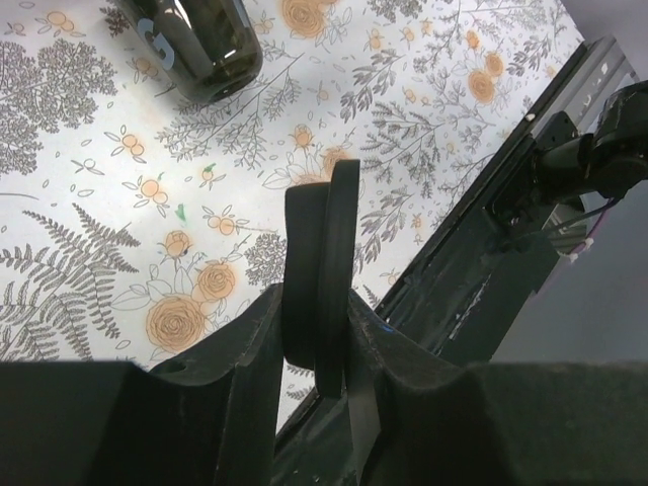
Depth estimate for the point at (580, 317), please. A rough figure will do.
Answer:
0.47 m
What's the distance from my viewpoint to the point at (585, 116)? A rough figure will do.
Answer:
0.53 m
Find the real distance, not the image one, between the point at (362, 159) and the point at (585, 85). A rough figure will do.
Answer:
0.39 m
